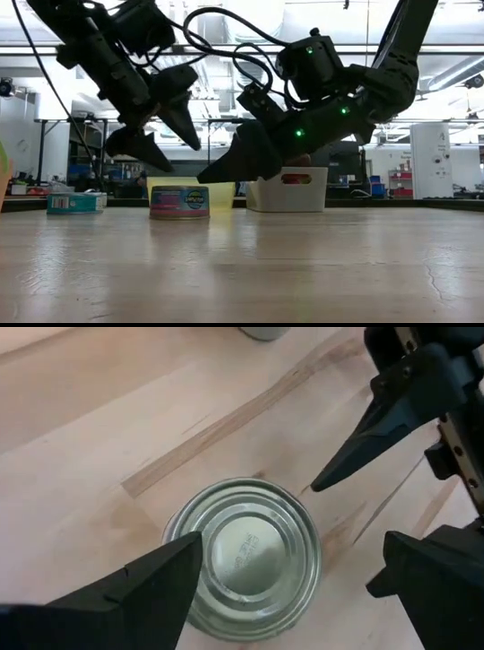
lateral delta fingertips to the short round tin can seen at (x=242, y=557)
Use a full sentence.
Relative to the jaws, the side-to-side position of the short round tin can seen at (x=242, y=557) is 23 millimetres left.
Would the short round tin can seen at (x=242, y=557) remain out ahead of the end effector after it moves 10 millimetres forward? (yes/no)
yes
